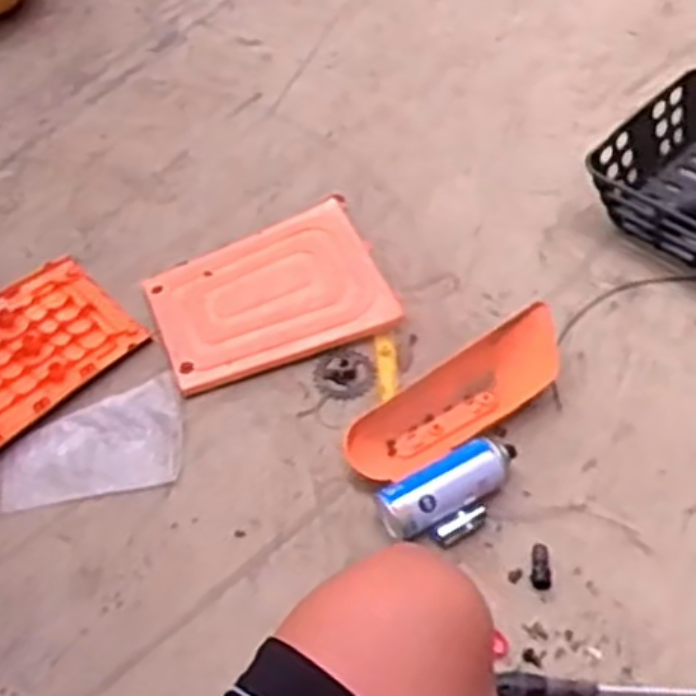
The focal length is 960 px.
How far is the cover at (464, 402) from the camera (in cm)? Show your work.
Endpoints: (350, 467), (555, 331)
Physical size ≈ 32.6 cm
Size in pixels = √((555 - 350)² + (467 - 331)²) = 246 px
Distance from the camera = focal length × physical size / size in pixels = 960 × 32.6 / 246 = 127.2 cm
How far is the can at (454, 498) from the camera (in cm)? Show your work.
Endpoints: (382, 523), (516, 451)
Physical size ≈ 18.2 cm
Size in pixels = √((516 - 382)² + (523 - 451)²) = 152 px
Distance from the camera = focal length × physical size / size in pixels = 960 × 18.2 / 152 = 114.9 cm
